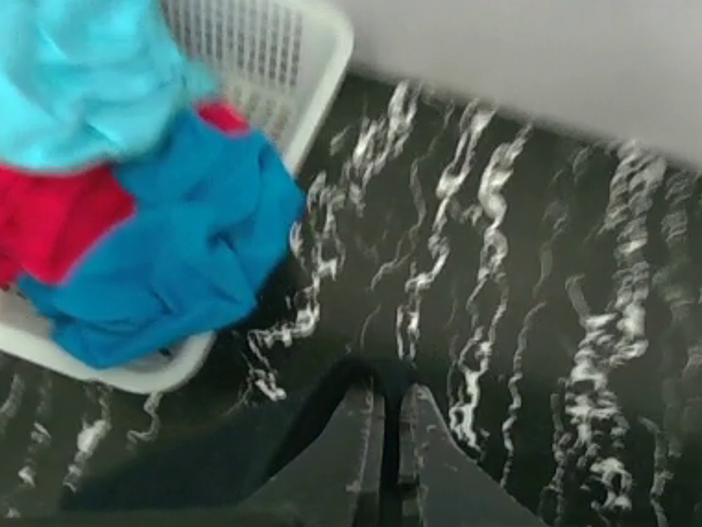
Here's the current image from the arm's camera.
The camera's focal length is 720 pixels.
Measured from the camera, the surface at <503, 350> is 24.2 inches away.
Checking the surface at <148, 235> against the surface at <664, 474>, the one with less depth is the surface at <148, 235>.
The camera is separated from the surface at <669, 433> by 23.3 inches.
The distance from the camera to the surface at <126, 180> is 22.1 inches.
